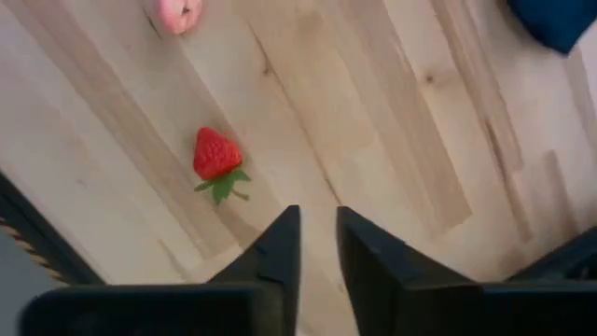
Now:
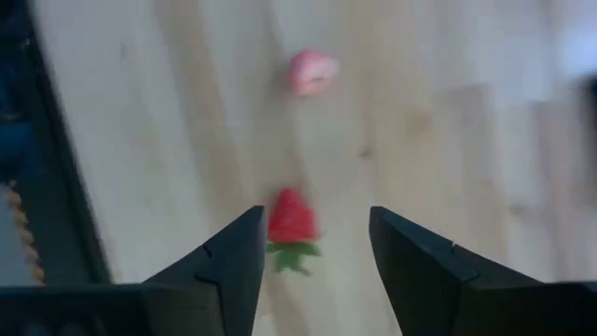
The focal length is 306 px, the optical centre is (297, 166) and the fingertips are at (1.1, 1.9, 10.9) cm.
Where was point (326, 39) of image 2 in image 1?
out of view
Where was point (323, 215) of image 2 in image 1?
[244, 141]
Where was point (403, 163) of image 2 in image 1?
[305, 69]
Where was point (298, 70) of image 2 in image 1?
[161, 8]
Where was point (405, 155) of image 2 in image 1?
[304, 61]
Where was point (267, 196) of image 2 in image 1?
[187, 140]
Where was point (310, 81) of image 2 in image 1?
[180, 16]
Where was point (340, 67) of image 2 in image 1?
out of view
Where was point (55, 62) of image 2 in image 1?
out of view
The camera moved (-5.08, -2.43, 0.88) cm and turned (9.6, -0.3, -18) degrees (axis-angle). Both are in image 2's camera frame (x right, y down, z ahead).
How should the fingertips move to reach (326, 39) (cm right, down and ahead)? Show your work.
Same point in image 1: out of view, so can't triangulate
Estimated depth ~ 19.6 cm
Right of the camera = (x - centre x) * depth / focal length = (326 - 297) * 19.6 / 306 = 1.9 cm
Down from the camera = (y - centre y) * depth / focal length = (39 - 166) * 19.6 / 306 = -8.1 cm
From the fingertips = (right, down, depth) - fingertips = (1.9, -8.1, 19.6) - (1.1, 1.9, 10.9) = (0.8, -10.0, 8.7) cm
Is that point where the fingertips would close? no
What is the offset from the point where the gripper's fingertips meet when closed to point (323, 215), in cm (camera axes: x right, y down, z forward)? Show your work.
Same point in image 1: (244, 141)
Lens distortion: small
Corrected for the turn = (244, 141) rotated by (-9.6, 0.3, 18) degrees = (248, 177)
Disparity in x = 248 - 323 = -75 px
Pixels from centre = 248 - 297 = -49 px
Depth = (focal length * move right - pixels from centre * move ahead) / disparity = (306 * (-5.08) - (-49) * 0.88) / (-75) = (-1554.48 - (-43.12)) / (-75) = -1511.36 / (-75) = 20.2 cm
Right of the camera = (x - centre x) * depth / focal length = (323 - 297) * 20.2 / 306 = 1.7 cm
Down from the camera = (y - centre y) * depth / focal length = (215 - 166) * 20.2 / 306 = 3.2 cm
From the fingertips = (right, down, depth) - fingertips = (1.7, 3.2, 20.2) - (1.1, 1.9, 10.9) = (0.6, 1.3, 9.3) cm
Is that point where the fingertips would close? no
